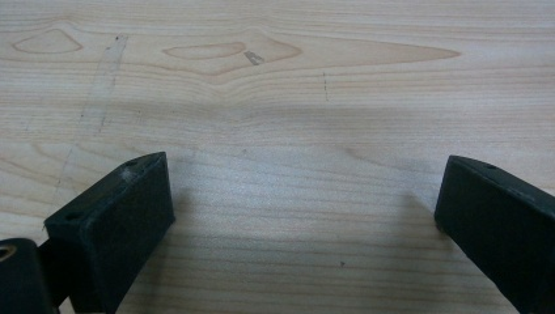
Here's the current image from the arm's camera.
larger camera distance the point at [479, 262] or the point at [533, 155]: the point at [533, 155]
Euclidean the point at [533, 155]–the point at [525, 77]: 0.038 m
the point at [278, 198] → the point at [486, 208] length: 0.059 m
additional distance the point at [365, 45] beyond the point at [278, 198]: 0.030 m
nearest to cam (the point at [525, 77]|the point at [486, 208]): the point at [486, 208]
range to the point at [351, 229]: 0.094 m
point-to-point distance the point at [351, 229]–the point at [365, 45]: 0.084 m
